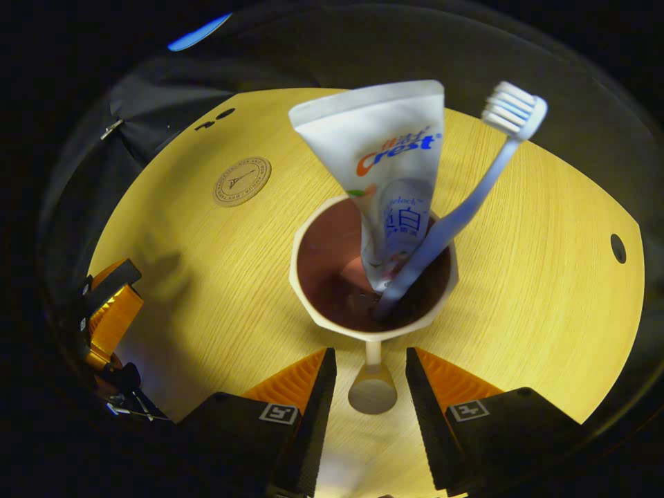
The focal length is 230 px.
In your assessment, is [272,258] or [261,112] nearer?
[272,258]

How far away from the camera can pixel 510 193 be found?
189mm

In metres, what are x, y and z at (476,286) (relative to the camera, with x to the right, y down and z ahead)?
(0.127, 0.037, 0.164)

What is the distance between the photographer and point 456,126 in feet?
0.796

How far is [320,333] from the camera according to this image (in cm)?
18.0

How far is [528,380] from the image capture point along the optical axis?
4.32 inches

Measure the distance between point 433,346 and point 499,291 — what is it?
3.32 inches

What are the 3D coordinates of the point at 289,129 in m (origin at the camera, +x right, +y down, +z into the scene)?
(-0.076, -0.215, 0.306)

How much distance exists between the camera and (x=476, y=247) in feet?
0.583

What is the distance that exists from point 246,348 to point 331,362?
10.9 cm

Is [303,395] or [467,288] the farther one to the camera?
[467,288]

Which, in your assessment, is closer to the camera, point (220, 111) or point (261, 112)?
point (261, 112)

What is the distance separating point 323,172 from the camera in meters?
0.250

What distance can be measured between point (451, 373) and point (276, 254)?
7.43 inches

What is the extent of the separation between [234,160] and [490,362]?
1.428ft

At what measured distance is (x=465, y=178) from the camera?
8.22 inches

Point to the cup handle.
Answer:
[372, 386]

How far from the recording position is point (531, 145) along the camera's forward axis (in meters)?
0.204
